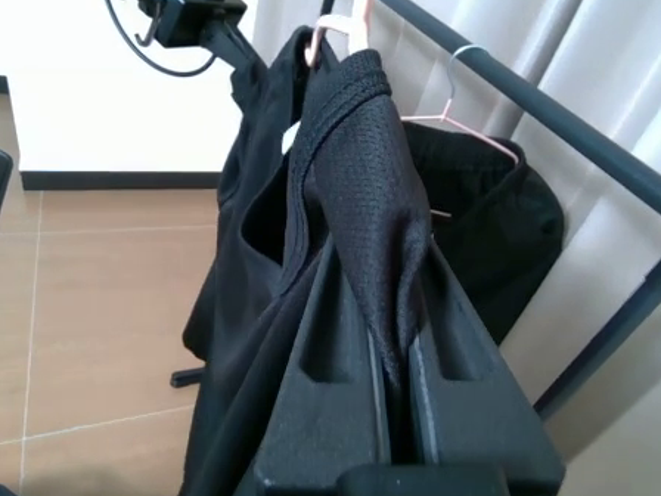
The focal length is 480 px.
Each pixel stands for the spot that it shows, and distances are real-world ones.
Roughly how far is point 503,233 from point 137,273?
1.302m

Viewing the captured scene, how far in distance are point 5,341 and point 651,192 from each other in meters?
1.501

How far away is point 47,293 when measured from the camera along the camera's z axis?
1.449 meters

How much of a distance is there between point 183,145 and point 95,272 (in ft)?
2.033

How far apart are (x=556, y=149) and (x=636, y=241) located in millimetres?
159

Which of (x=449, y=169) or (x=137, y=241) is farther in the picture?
(x=137, y=241)

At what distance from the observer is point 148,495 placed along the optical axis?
112.3 centimetres

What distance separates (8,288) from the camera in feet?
4.673

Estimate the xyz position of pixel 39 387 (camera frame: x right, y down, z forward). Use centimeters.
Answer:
(-75.1, 36.0, 123.7)

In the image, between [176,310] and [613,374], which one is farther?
[176,310]

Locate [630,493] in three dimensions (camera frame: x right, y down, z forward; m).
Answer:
(0.395, 0.323, 0.606)

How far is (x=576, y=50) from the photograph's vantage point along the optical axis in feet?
2.013

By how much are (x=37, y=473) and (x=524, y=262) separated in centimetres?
115.0

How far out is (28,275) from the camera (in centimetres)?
147.9

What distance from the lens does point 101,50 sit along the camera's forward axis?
1.603 meters

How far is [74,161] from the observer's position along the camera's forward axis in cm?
177.6

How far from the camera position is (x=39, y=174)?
5.732ft

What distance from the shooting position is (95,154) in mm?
1789

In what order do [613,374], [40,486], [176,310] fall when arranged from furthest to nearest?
[176,310] → [40,486] → [613,374]

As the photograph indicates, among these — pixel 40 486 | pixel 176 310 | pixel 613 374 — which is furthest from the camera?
pixel 176 310

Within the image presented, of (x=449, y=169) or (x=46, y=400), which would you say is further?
(x=46, y=400)

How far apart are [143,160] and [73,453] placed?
1.115 metres

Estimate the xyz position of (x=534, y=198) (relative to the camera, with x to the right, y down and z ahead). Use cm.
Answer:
(27.3, -6.6, 62.7)
